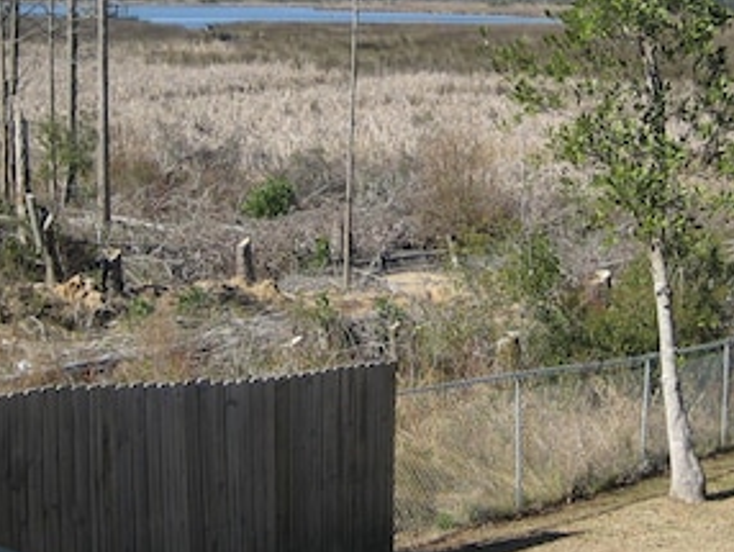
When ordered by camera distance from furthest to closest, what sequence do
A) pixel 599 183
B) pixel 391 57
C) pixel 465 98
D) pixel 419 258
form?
1. pixel 391 57
2. pixel 465 98
3. pixel 419 258
4. pixel 599 183

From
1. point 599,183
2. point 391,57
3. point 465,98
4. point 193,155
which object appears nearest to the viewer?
point 599,183

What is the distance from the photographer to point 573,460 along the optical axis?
14375 mm

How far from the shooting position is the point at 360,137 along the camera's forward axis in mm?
38134

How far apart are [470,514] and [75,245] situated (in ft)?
39.8

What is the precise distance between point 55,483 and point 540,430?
20.0ft

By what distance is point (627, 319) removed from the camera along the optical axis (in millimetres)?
17089

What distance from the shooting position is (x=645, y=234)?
517 inches

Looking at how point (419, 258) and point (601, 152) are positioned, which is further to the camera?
point (419, 258)

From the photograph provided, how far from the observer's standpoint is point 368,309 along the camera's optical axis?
21.5m

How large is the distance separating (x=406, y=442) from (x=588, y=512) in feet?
6.63

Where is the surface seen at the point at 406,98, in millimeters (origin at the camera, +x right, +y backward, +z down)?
(1411, -51502, -6269)

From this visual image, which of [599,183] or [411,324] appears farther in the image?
[411,324]

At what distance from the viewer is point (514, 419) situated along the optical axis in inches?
541

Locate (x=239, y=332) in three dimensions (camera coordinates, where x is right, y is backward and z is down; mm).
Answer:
(-1639, -19213, 726)

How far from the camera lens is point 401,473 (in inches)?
555

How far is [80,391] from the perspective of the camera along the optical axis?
9660 millimetres

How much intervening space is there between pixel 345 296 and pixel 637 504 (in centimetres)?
930

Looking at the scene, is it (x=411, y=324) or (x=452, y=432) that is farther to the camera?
(x=411, y=324)

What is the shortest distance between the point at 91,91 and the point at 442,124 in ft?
73.0

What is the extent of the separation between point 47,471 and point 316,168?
2454 centimetres

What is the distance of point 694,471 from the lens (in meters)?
13.8

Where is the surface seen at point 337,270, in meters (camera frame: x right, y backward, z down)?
(-0.50, -25.38, -0.09)
